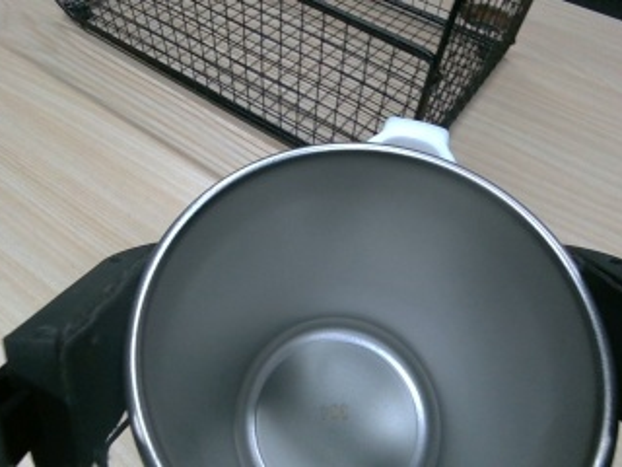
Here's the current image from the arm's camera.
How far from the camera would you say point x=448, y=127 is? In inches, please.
11.7 inches.
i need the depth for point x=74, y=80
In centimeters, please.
That's 31.2 centimeters.
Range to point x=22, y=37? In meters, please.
Looks like 0.337 meters.
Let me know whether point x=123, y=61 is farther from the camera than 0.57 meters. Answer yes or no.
No
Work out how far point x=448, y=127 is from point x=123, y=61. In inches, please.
9.8 inches or so.
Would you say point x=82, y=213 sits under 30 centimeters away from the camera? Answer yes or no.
Yes
